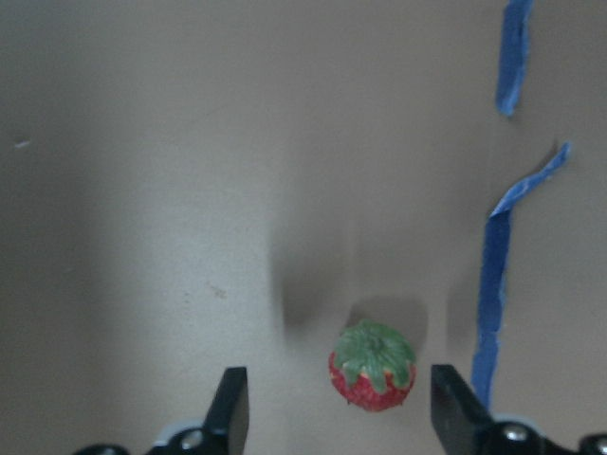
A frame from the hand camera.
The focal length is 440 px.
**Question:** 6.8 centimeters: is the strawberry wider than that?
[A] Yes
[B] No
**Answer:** [B]

